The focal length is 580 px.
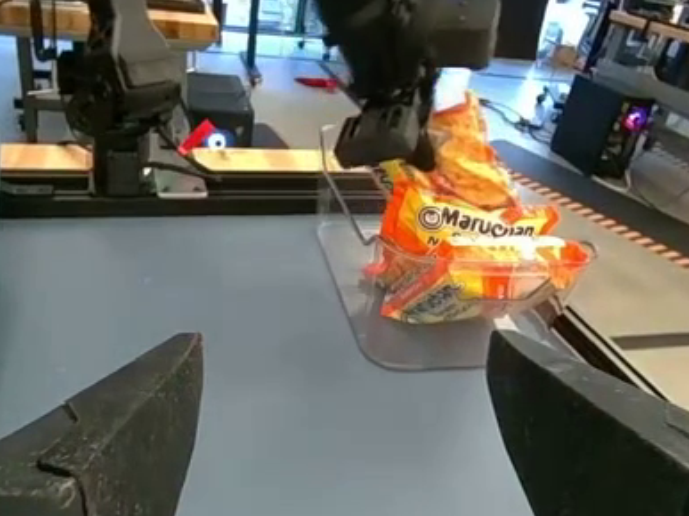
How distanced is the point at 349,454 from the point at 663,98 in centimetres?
351.0

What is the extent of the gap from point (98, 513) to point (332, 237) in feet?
1.707

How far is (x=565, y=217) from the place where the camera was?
2822mm

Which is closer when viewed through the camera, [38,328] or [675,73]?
[38,328]

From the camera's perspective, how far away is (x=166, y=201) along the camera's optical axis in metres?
0.573

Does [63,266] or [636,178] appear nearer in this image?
[63,266]

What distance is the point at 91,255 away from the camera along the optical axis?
49.7 cm

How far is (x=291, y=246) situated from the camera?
0.568 meters

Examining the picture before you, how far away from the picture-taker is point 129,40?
488mm

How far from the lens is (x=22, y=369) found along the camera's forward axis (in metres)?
0.372

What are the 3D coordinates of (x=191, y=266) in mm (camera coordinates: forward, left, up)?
(510, 137, -7)

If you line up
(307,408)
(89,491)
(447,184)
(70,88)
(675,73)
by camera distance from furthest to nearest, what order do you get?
(675,73), (70,88), (447,184), (307,408), (89,491)

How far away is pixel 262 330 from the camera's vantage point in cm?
45.2

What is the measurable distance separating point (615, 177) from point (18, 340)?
3.587 m

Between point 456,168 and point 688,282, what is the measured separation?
7.916 feet

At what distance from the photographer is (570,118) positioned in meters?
3.525

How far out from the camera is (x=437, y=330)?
0.482 meters

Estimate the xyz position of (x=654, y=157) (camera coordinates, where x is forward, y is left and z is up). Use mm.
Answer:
(3579, -1839, 599)

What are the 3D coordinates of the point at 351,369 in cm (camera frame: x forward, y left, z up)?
(43.2, -0.4, -8.2)

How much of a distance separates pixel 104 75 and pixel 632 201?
317.7cm

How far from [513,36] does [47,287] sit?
496.4 centimetres

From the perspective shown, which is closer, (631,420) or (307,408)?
(631,420)

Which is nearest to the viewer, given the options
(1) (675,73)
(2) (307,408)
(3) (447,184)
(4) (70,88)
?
(2) (307,408)
